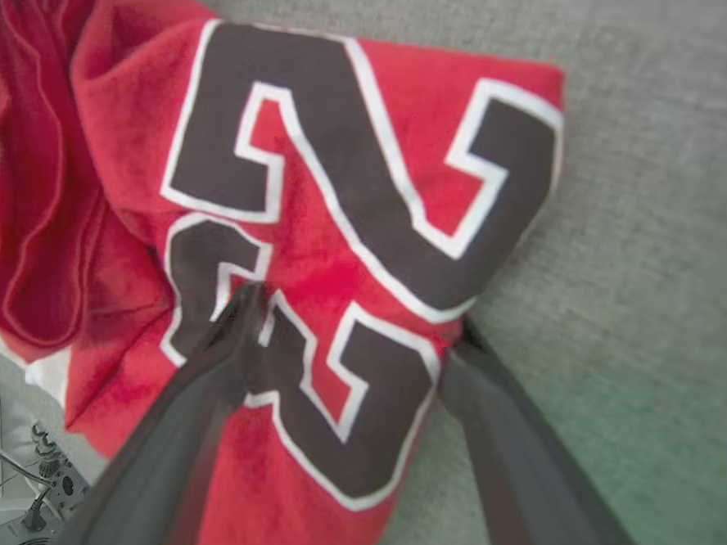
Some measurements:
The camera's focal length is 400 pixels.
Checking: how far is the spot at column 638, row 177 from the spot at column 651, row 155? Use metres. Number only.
0.005
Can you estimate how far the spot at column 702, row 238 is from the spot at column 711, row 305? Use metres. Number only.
0.012
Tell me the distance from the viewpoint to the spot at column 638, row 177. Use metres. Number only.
0.079
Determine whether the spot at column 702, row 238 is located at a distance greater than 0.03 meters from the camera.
yes
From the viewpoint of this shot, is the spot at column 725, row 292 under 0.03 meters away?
no
